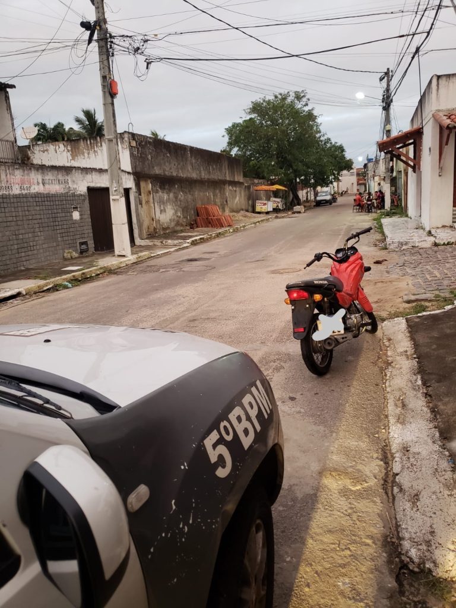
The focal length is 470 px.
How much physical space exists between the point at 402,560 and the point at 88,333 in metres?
1.93

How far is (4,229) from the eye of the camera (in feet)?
40.2

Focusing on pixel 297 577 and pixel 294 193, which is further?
pixel 294 193

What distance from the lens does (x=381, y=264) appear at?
10.6 metres

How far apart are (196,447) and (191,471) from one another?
8 centimetres

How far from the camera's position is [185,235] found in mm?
21547

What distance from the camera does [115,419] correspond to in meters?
1.38

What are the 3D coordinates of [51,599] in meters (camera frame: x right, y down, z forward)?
(-0.39, 0.66, 1.04)

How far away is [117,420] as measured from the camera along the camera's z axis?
1381mm

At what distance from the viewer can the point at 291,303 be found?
442cm

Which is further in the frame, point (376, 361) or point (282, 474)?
point (376, 361)

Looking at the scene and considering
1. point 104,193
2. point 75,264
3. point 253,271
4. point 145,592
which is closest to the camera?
point 145,592

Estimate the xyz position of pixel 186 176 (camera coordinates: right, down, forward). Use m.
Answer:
(-2.26, -6.88, 25.39)

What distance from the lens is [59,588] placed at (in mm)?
1050

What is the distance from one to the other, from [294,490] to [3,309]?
7.74 meters

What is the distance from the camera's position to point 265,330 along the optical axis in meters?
6.14

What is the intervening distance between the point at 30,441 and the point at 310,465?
235cm

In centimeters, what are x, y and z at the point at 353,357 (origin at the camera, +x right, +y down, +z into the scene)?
(134, 57, 501)

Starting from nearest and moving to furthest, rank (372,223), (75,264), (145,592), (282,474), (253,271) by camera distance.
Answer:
(145,592)
(282,474)
(253,271)
(75,264)
(372,223)

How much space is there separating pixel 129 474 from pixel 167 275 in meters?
10.3

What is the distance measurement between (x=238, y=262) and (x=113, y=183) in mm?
4861

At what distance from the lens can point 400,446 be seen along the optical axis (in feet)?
10.7

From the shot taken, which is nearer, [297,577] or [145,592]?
[145,592]
